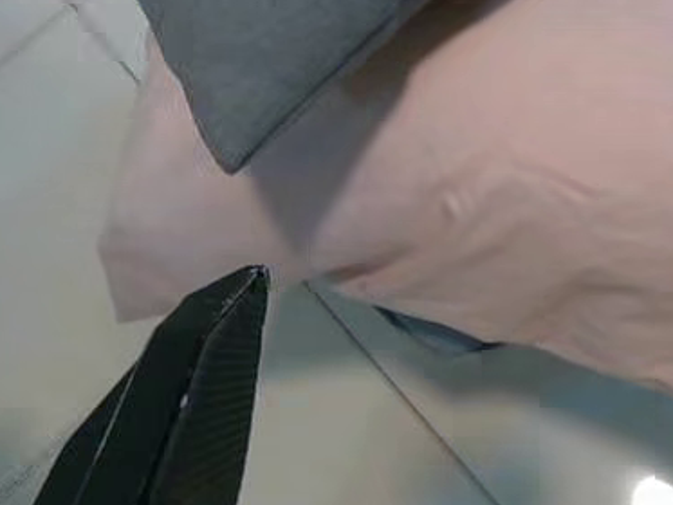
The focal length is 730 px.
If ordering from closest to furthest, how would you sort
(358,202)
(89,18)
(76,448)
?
(76,448)
(358,202)
(89,18)

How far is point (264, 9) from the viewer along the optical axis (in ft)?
0.79

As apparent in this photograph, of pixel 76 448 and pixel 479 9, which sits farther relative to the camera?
pixel 479 9

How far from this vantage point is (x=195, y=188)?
370 mm

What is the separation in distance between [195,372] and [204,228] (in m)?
0.29

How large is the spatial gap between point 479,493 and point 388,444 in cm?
10.8

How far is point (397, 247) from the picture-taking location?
32.8 cm

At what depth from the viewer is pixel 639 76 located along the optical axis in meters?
0.28

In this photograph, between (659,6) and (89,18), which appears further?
(89,18)

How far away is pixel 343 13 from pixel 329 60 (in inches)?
0.66

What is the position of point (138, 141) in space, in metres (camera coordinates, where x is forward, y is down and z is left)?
(0.388, -0.058, 0.101)

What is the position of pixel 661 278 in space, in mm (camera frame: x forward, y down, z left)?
(280, 11, -129)

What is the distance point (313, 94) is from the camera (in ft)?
0.84

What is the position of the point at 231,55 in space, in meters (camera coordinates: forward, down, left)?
(0.245, -0.066, 0.035)

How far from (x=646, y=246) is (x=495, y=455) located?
53.2 centimetres

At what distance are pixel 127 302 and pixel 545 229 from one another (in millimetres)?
247

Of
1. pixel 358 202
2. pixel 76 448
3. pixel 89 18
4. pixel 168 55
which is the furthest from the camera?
pixel 89 18

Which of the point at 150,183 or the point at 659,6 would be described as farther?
the point at 150,183

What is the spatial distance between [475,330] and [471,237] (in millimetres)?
77

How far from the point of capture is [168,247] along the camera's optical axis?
38.9 cm

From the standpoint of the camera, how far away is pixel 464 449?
0.77 meters

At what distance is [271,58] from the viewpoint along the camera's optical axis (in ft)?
0.80

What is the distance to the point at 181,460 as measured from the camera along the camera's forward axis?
0.08 metres
